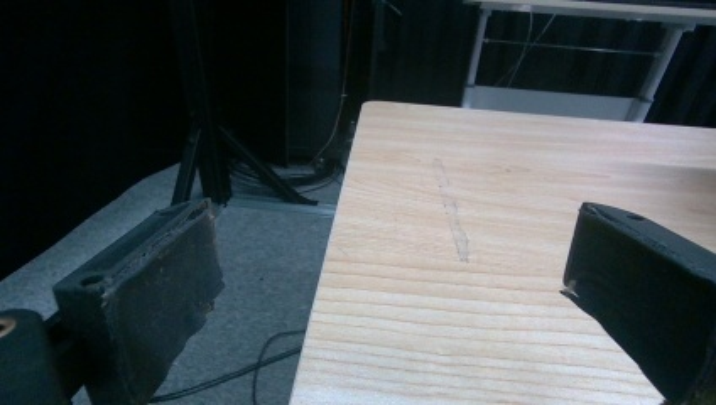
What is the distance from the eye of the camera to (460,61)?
1.31 m

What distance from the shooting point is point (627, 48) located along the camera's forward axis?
1273 millimetres

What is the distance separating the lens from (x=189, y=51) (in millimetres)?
905

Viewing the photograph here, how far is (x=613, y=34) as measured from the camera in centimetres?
125.2

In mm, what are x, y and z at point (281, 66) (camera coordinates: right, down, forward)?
(-249, -441, 1183)

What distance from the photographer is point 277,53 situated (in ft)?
3.81

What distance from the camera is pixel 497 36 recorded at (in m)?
1.26

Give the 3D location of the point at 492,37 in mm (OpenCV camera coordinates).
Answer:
(464, -572, 1263)

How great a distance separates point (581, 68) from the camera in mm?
1303

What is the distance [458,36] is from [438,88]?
186mm

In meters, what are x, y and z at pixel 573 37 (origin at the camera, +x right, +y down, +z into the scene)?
(0.745, -0.572, 1.259)

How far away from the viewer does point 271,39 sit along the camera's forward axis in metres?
1.14

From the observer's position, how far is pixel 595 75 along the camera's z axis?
1.31 meters
